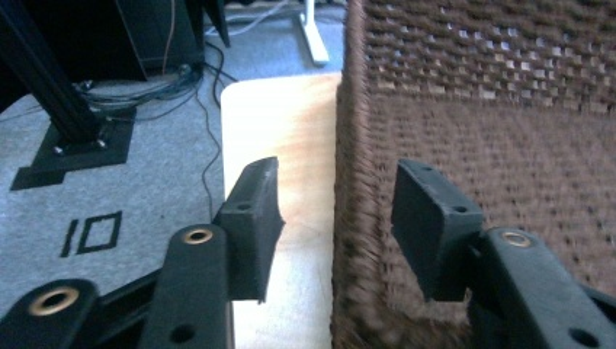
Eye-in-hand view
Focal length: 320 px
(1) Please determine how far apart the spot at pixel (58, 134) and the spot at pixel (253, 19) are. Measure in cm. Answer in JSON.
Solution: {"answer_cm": 112.4}
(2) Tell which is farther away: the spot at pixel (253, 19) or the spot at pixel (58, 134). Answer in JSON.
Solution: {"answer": "spot at pixel (253, 19)"}
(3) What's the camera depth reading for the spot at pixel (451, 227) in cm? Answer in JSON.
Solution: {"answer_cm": 7.4}
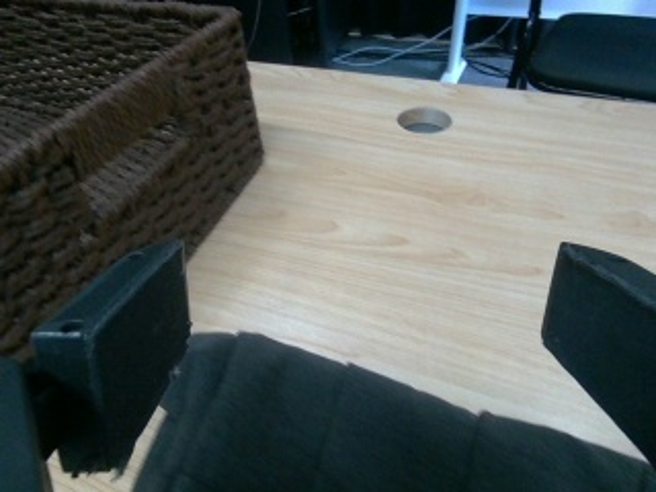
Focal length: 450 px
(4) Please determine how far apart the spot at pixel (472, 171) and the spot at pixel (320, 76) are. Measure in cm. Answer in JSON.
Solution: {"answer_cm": 23.1}
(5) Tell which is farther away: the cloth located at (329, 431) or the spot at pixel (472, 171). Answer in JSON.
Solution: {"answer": "spot at pixel (472, 171)"}
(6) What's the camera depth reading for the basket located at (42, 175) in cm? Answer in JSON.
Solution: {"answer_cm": 18.6}
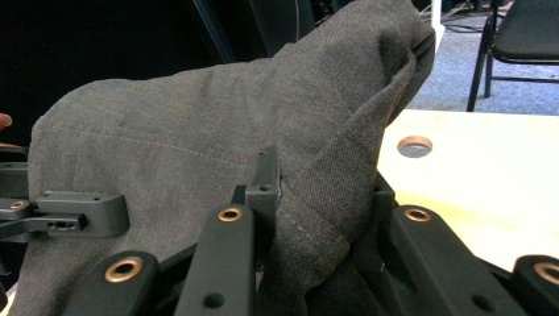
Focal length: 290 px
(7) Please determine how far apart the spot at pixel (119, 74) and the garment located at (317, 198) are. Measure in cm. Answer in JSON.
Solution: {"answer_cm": 136.2}
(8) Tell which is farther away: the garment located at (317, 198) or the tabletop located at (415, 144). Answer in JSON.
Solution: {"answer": "tabletop"}
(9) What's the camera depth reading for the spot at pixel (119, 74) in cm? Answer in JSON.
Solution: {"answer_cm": 120.0}
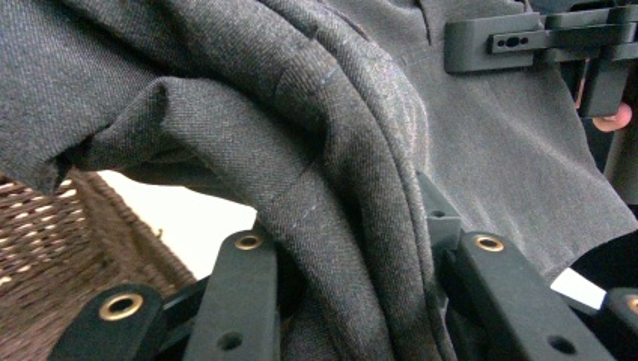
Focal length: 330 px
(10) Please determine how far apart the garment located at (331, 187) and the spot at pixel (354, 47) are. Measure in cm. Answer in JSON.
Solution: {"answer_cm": 3.0}
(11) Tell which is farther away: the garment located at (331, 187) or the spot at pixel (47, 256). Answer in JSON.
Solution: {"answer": "spot at pixel (47, 256)"}
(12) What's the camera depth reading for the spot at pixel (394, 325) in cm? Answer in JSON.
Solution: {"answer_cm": 7.0}
